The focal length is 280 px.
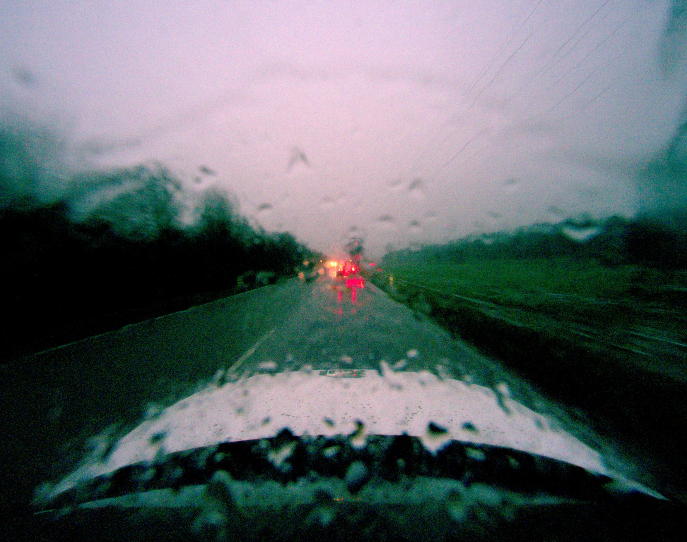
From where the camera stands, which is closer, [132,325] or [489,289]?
[132,325]

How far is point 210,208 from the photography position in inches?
847

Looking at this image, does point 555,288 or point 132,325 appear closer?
point 132,325

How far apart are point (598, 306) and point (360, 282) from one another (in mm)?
14085

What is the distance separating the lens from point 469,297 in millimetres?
21832

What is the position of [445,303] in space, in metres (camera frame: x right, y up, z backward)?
(3.69, -1.16, -10.36)

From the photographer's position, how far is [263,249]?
36287 mm

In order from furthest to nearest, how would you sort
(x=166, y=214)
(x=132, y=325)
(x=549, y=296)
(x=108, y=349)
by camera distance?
(x=166, y=214) → (x=549, y=296) → (x=132, y=325) → (x=108, y=349)

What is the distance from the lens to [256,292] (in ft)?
50.7

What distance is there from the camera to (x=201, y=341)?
580 centimetres

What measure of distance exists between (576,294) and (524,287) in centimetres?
680

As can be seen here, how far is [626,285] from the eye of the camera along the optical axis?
28.8 metres

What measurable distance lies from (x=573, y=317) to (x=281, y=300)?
1243cm

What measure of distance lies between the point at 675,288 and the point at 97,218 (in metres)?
40.3

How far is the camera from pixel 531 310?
1459cm

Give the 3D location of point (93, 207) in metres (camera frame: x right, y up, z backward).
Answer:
(-9.81, 2.48, -10.91)

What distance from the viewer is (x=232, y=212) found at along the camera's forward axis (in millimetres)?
22677

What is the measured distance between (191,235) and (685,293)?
3475 cm

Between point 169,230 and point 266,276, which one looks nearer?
point 169,230

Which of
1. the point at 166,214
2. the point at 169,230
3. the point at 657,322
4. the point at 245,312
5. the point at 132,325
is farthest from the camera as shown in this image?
the point at 166,214

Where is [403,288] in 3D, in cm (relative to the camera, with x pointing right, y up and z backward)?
(319, -91, -1528)

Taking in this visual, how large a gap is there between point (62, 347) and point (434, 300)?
9.96 meters

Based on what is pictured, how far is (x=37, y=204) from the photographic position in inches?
363
